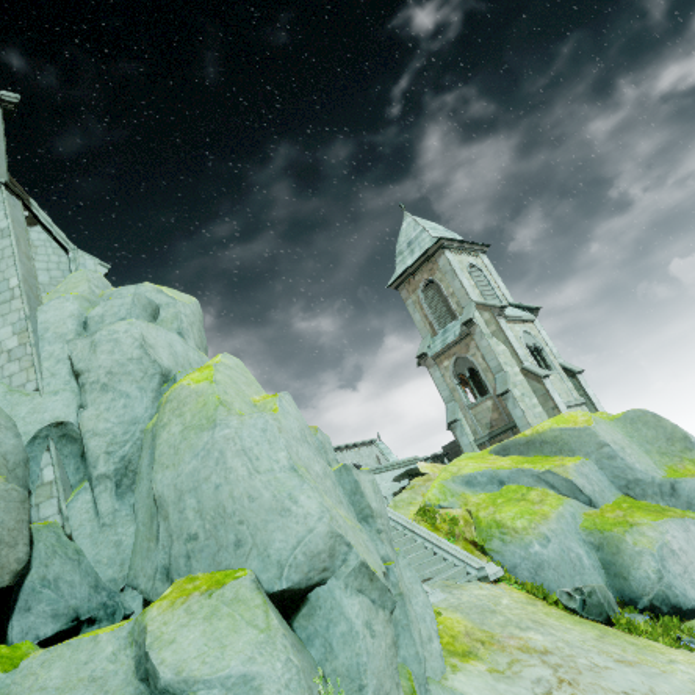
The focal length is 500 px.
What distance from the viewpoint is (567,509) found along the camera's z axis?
19038 millimetres

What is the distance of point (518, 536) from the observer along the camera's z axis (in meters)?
18.1

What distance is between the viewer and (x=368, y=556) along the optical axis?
8.38 meters

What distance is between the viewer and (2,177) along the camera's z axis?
14183mm

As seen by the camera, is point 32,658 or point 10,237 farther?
point 10,237

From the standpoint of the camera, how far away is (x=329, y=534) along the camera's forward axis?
25.5 feet

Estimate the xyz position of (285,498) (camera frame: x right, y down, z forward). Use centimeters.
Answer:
(-98, 227, 778)

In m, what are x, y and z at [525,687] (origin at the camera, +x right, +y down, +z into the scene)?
(3.38, 6.58, 10.83)

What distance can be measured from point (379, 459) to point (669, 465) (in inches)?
1206

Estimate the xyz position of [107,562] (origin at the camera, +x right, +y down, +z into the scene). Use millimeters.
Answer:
(-4829, 4269, 9970)

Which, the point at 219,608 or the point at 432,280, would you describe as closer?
the point at 219,608

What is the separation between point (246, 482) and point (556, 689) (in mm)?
7791

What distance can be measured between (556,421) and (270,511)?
19.2 meters

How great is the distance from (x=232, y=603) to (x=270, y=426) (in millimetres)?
2701

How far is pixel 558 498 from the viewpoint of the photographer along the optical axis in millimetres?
19779

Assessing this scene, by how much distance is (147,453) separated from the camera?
30.3 feet

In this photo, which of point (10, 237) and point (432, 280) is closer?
point (10, 237)

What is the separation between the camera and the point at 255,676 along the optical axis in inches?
236

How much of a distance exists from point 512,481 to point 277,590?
1595cm

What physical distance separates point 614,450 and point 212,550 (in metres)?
18.8

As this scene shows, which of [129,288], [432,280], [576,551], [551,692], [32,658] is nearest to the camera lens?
[32,658]

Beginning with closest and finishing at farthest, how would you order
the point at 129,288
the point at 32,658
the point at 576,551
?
the point at 32,658
the point at 129,288
the point at 576,551

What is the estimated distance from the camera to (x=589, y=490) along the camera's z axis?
20.3 meters
